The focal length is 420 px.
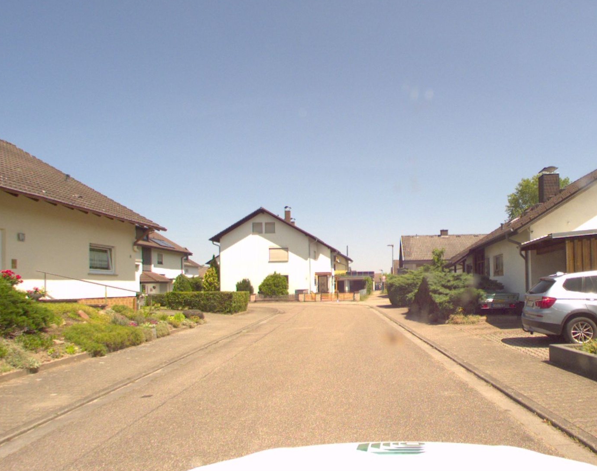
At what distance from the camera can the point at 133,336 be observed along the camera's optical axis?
476 inches

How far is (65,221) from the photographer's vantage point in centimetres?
1636

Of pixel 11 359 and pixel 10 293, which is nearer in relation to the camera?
pixel 11 359

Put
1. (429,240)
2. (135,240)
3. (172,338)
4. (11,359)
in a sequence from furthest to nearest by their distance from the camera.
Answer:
(429,240)
(135,240)
(172,338)
(11,359)

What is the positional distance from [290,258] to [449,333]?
1279 inches

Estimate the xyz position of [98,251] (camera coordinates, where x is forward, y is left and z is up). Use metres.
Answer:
(19.80, 8.04, -0.81)

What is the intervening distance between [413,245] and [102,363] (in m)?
40.0

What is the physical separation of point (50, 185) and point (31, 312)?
8.24m

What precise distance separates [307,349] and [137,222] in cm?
1094

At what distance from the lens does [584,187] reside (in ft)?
44.7

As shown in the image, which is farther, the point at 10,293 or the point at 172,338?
the point at 172,338

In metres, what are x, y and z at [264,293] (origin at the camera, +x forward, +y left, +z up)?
(41.37, 2.90, -5.54)

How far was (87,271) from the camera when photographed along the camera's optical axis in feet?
56.2

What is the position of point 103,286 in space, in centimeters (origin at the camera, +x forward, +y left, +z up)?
(1782, 715, -204)

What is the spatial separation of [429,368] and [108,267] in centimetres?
1496

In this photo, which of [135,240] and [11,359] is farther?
[135,240]

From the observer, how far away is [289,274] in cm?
4388

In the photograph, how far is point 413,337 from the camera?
1175cm

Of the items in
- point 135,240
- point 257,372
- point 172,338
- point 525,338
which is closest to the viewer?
point 257,372

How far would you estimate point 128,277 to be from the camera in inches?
759

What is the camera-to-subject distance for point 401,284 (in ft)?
84.1

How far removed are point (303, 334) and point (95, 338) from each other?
5581 millimetres

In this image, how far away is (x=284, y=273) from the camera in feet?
145
